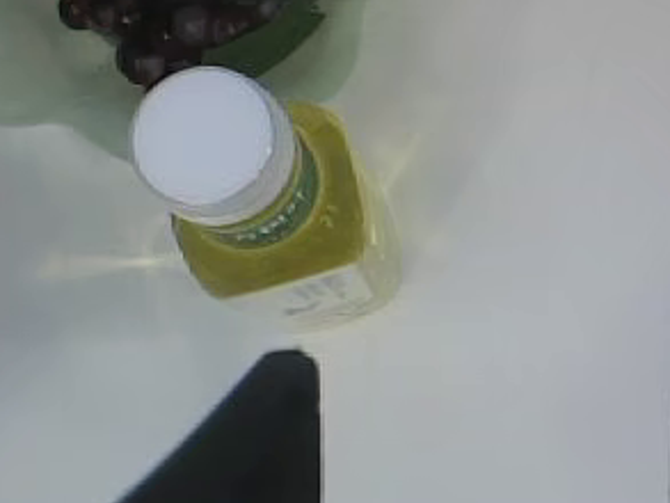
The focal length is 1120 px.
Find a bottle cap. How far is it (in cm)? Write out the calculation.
Pixel: (213, 145)
Endpoints: (155, 86), (271, 203)
Size in pixels = √((271 − 155)² + (203 − 86)²) = 165 px
Actual size ≈ 4.4 cm
Distance = focal length × actual size ÷ size in pixels = 1120 × 4.4 ÷ 165 = 29.9 cm
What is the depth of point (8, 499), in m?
0.47
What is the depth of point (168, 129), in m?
0.30
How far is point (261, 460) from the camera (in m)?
0.09
